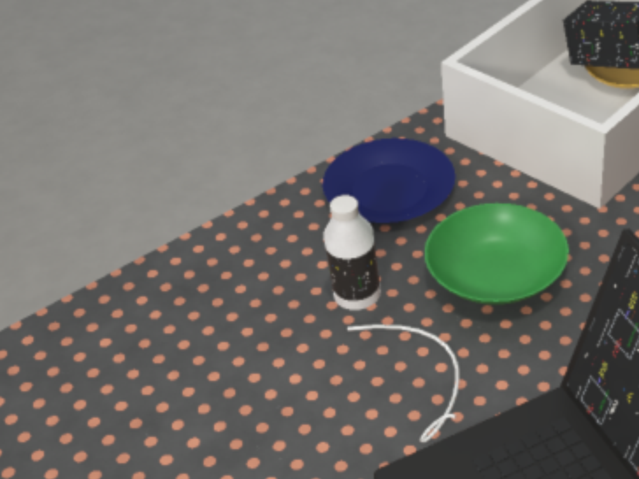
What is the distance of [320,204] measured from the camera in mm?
1449

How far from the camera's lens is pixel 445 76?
57.34 inches

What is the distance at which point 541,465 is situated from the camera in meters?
1.080

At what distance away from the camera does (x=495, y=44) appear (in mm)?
1499

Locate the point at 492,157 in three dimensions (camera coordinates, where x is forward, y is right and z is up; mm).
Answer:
(1477, 235, 113)

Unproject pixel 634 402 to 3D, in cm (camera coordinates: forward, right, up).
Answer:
(104.2, 30.9, -16.1)

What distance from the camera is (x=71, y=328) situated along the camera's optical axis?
1.336m

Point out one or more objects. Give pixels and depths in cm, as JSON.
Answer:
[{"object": "plate", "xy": [390, 179], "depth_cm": 146.3}]

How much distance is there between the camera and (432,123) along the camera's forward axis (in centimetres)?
155.1

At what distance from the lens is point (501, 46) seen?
4.953ft

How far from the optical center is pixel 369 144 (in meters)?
1.503
